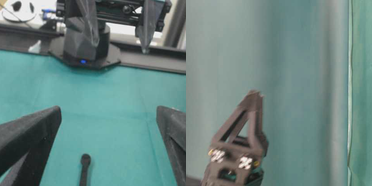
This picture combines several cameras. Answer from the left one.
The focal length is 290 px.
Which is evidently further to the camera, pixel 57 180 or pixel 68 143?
pixel 68 143

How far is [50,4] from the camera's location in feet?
4.616

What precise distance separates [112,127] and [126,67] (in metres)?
0.294

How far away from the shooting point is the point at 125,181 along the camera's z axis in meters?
0.464

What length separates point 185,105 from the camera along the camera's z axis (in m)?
0.697

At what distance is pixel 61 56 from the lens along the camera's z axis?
798 millimetres

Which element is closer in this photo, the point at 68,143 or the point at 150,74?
the point at 68,143

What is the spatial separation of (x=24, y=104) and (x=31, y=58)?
0.216 m

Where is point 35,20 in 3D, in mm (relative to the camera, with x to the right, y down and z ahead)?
(-230, -294, 1197)

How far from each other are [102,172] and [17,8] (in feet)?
3.300

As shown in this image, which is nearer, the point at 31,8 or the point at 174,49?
the point at 174,49

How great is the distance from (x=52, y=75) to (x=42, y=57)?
103 mm

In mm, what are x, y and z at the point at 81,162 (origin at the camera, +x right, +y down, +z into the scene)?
(-19, 115, 478)

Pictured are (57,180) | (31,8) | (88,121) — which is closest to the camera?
(57,180)

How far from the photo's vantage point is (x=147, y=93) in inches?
28.50

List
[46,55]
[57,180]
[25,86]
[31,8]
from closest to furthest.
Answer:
[57,180] < [25,86] < [46,55] < [31,8]

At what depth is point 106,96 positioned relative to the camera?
68.3 cm

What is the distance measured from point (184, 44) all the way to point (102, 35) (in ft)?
7.893

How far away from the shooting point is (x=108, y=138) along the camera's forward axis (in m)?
0.551

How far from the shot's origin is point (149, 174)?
0.484 metres

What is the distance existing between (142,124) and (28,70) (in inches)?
12.45

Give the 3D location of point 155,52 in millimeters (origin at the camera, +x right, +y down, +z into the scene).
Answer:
(209, -136, 964)

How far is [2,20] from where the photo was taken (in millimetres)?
1150
